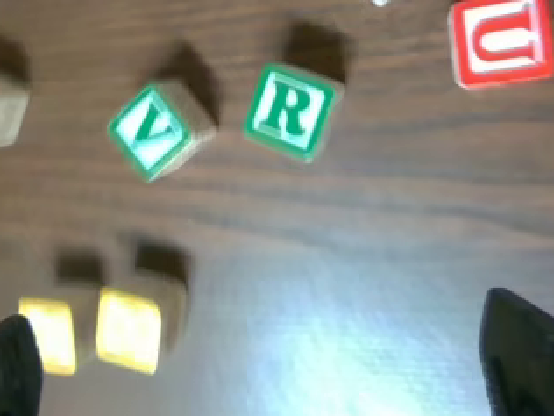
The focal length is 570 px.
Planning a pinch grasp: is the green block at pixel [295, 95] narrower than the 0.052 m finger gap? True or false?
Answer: true
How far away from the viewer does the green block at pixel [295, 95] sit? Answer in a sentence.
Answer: The camera sees the green block at pixel [295, 95] at a depth of 21.6 cm.
